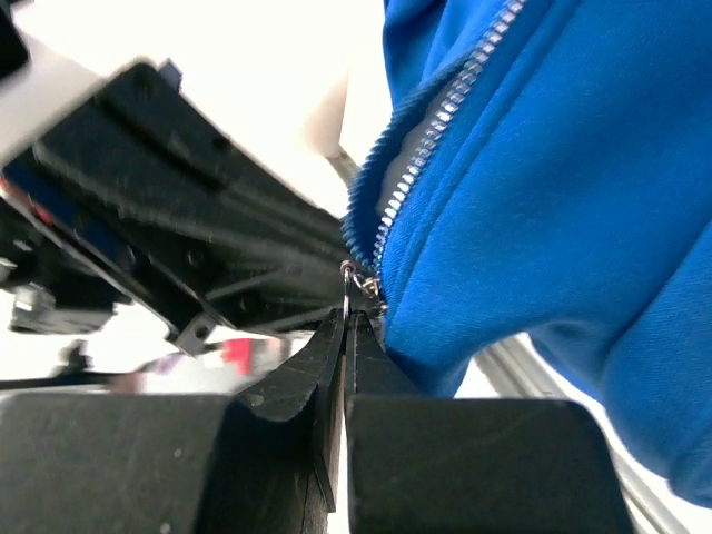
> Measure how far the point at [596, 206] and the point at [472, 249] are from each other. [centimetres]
Around 2.5 centimetres, point to point.
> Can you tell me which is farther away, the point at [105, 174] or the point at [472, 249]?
the point at [105, 174]
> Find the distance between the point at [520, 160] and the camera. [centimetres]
Close to 8.5 centimetres.
